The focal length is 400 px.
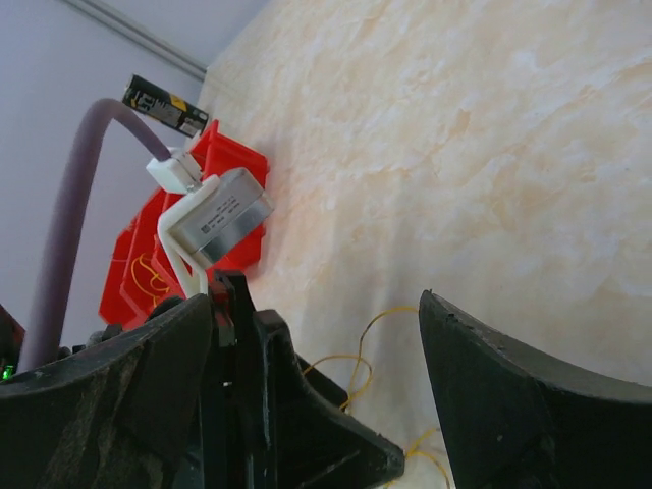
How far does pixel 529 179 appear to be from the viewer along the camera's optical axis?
225mm

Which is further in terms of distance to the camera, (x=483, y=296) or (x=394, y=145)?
(x=394, y=145)

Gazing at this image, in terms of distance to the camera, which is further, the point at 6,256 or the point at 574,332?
the point at 6,256

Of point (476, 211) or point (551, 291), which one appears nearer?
point (551, 291)

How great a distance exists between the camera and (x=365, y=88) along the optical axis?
0.383 metres

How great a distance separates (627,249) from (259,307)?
0.313 metres

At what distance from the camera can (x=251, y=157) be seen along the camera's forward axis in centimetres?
47.2

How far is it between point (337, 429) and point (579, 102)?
0.213 m

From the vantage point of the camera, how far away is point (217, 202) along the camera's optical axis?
0.561ft

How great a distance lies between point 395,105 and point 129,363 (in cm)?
31.0

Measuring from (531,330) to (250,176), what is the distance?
157mm

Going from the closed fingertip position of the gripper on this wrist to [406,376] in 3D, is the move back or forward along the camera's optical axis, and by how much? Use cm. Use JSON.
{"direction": "forward", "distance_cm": 9.9}

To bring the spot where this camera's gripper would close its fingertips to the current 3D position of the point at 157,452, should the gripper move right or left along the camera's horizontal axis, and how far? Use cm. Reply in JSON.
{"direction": "left", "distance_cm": 3.8}

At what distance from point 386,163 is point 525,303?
0.163 m

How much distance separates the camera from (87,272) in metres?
0.755

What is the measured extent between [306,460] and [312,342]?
154 mm

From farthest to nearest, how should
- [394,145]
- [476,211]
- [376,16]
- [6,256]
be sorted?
1. [6,256]
2. [376,16]
3. [394,145]
4. [476,211]

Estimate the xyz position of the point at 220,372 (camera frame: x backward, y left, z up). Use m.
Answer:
(-0.153, 0.041, -0.048)

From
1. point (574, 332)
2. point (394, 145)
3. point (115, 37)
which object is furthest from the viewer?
point (115, 37)

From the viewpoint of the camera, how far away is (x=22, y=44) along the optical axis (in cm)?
73.3

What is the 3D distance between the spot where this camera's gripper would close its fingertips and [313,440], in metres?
0.069

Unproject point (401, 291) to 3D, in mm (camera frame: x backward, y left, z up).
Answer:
(-271, -51, -30)

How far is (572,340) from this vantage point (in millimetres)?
184

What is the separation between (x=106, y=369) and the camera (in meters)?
0.078

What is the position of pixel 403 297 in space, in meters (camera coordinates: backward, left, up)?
(-0.268, -0.052, -0.034)

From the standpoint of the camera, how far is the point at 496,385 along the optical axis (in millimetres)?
85

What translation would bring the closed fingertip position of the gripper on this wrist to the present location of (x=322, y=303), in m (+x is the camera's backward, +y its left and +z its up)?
(-0.184, -0.001, -0.026)
